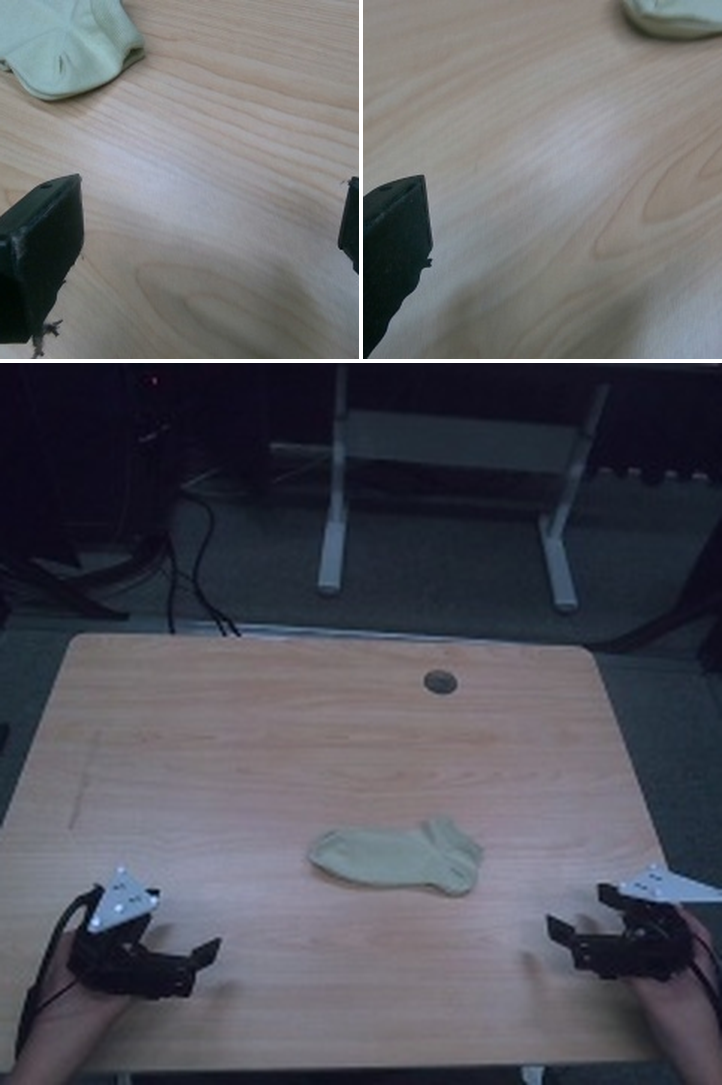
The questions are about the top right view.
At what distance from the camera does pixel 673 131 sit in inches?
6.58

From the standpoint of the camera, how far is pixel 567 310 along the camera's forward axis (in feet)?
0.376

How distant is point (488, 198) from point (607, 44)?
131 millimetres

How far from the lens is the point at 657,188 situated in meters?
0.146

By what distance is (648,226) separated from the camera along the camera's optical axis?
13.5 centimetres

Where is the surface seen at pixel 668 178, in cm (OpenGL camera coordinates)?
(5.9, 0.0, -15.0)

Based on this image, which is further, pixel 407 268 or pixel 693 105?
pixel 693 105

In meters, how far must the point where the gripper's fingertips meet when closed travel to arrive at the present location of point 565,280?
0.031

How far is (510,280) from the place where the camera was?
11.9 centimetres

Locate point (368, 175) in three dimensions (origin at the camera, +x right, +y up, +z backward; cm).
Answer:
(-7.3, 0.2, -13.8)

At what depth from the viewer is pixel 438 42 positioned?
0.623 feet

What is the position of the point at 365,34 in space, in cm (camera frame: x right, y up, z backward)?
(-10.1, 8.3, -18.8)

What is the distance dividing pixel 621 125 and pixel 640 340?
101 mm

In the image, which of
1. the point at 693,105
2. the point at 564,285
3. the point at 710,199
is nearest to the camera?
the point at 564,285

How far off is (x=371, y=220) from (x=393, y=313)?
0.073 ft

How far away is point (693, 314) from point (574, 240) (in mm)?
51

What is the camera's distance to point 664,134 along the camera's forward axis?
0.165m

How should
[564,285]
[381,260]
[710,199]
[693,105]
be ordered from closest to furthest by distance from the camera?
[381,260] < [564,285] < [710,199] < [693,105]

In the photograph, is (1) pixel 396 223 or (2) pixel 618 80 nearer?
(1) pixel 396 223

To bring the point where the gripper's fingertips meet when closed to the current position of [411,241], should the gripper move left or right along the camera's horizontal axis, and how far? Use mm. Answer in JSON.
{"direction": "left", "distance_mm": 45}

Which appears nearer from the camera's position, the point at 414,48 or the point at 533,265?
the point at 533,265

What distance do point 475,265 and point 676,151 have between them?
109 millimetres

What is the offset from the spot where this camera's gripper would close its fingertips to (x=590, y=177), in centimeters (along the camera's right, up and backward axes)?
(0.9, 0.9, -3.4)

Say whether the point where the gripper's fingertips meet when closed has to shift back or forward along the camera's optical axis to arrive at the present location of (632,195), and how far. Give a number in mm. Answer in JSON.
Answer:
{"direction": "forward", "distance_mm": 30}

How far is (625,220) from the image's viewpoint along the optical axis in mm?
136

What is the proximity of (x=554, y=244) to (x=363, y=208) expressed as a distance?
7.4 cm

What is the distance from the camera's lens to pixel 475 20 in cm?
20.5
